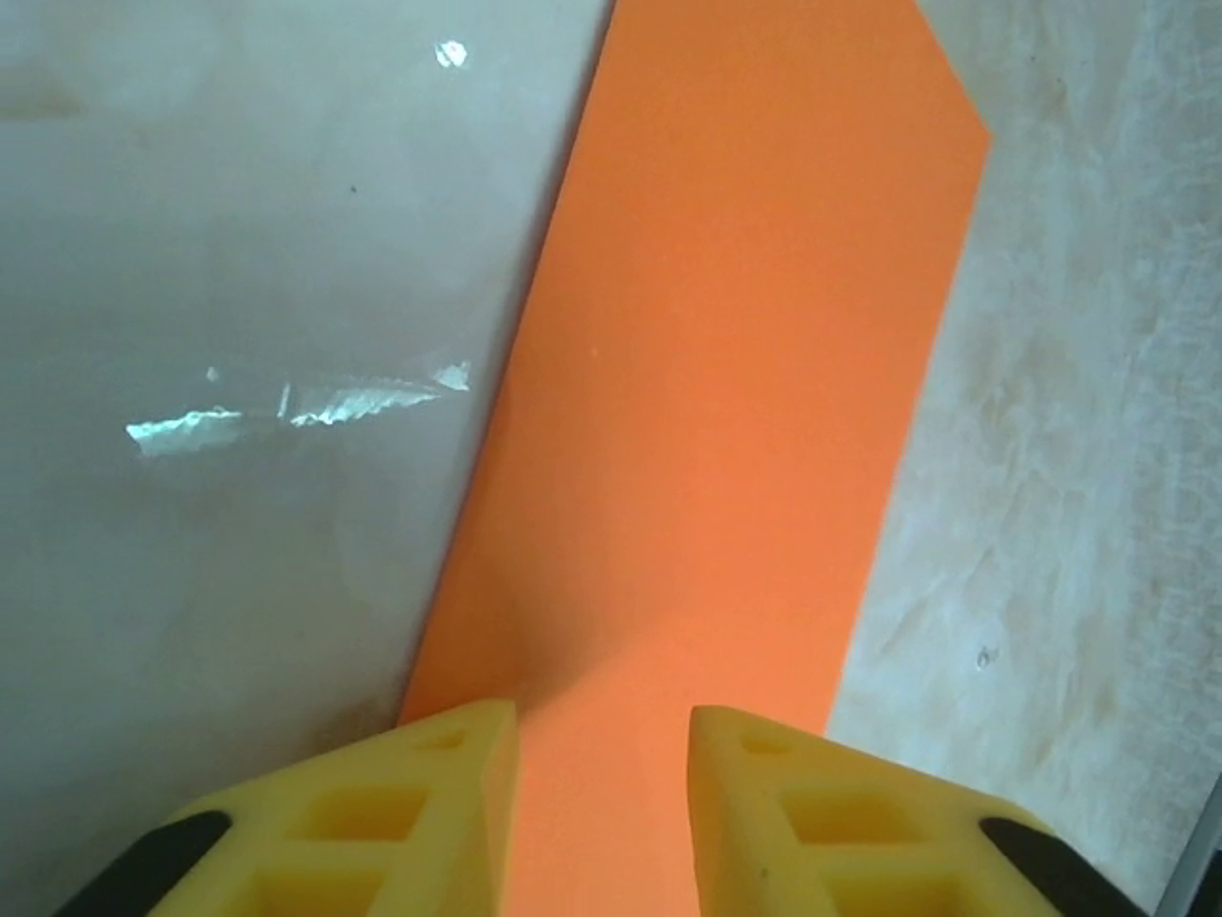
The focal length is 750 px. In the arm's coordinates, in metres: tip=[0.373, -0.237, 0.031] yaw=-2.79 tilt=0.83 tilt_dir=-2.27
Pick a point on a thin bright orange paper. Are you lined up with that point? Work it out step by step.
Thin bright orange paper: at (673, 514)
Where the gripper would land if lowered straight down: (543, 710)
Error right in the picture: about 0.024 m
Error up in the picture: about 0.025 m
Picture right, in the arm's axes = (cos(yaw), sin(yaw)) = (cos(-2.79), sin(-2.79)) = (-0.939, -0.344)
Picture up, in the arm's axes = (-sin(yaw), cos(yaw)) = (0.344, -0.939)
Move = error right * picture right + error up * picture up = 0.024 * (-0.939, -0.344) + 0.025 * (0.344, -0.939) = (-0.014, -0.032) m
Goal = tip + move = (0.373, -0.237) + (-0.014, -0.032) = (0.359, -0.269) m
Distance to move = sqrt((-0.014)^2 + (-0.032)^2) = 0.035 m
Lined up (within 0.02 m)? 0.035 >= 0.02, so no
